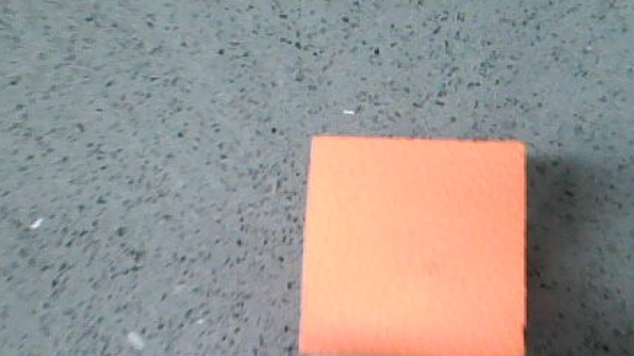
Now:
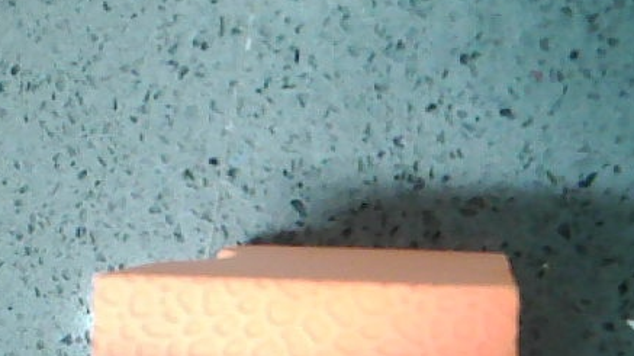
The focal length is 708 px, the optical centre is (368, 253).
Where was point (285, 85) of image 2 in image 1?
out of view
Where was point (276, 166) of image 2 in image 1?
out of view
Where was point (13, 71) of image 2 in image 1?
out of view
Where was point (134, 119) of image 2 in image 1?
out of view
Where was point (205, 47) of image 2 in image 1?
out of view
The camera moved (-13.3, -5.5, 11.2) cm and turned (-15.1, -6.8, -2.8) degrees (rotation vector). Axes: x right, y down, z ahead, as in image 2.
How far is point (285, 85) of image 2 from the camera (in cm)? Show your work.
Match in image 1: out of view, so can't triangulate
Depth: about 15.2 cm
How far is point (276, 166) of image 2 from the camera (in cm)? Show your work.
Match in image 1: out of view, so can't triangulate
Depth: about 15.3 cm
